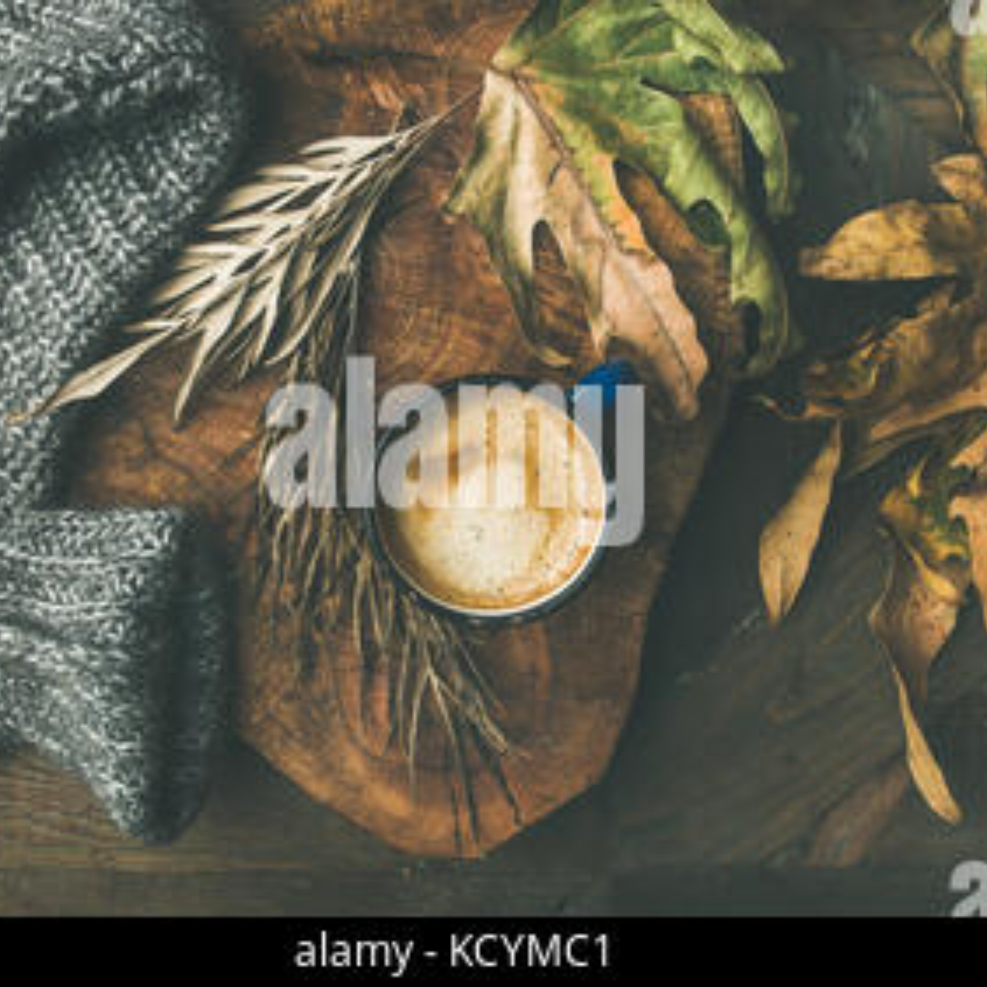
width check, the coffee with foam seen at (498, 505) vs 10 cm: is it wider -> No
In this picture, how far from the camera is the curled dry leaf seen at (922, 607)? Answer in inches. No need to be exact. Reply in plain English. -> In this image, the depth of the curled dry leaf seen at (922, 607) is roughly 24 in.
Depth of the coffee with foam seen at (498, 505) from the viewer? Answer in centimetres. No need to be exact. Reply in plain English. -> The coffee with foam seen at (498, 505) sits 58 cm from the camera.
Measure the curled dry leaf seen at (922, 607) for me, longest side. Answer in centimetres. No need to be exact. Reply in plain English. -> The estimated length of the curled dry leaf seen at (922, 607) is 13 cm.
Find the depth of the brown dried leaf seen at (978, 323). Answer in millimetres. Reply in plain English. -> Seen from the camera, the brown dried leaf seen at (978, 323) lies at a depth of 581 mm.
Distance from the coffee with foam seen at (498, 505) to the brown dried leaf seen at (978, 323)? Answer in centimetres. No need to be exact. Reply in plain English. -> The actual distance between the brown dried leaf seen at (978, 323) and the coffee with foam seen at (498, 505) is close to 18 cm.
